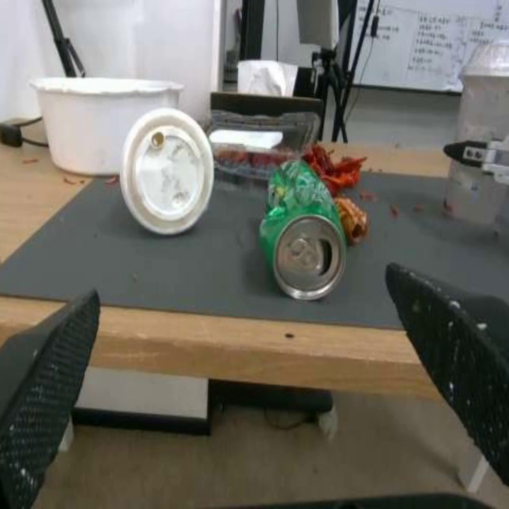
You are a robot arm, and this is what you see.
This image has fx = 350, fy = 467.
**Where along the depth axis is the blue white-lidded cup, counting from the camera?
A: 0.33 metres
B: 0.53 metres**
A

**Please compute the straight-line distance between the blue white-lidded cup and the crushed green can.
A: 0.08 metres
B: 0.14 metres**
B

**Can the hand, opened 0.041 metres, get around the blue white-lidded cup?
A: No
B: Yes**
A

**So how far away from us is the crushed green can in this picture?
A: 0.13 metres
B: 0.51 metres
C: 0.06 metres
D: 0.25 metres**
D

